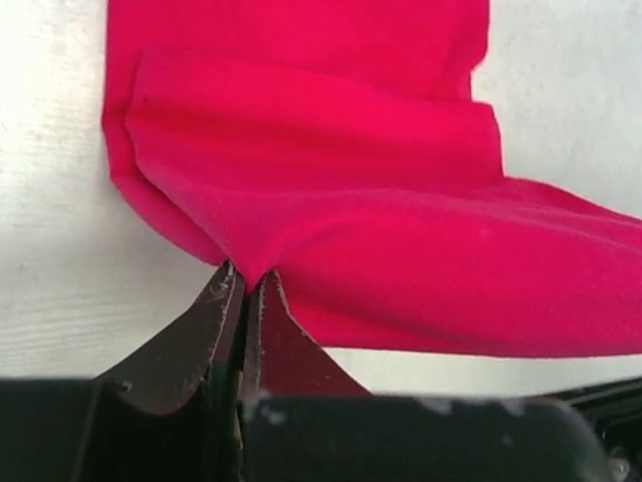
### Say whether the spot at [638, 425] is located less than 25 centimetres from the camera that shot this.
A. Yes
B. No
B

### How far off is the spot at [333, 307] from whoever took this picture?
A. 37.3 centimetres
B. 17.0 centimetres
B

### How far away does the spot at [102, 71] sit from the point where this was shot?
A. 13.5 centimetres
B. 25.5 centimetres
B

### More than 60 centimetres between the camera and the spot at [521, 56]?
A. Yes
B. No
B

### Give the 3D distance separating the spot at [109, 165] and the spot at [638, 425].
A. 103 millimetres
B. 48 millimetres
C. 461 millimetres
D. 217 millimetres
C

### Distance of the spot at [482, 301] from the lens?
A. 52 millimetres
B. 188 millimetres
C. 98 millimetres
B

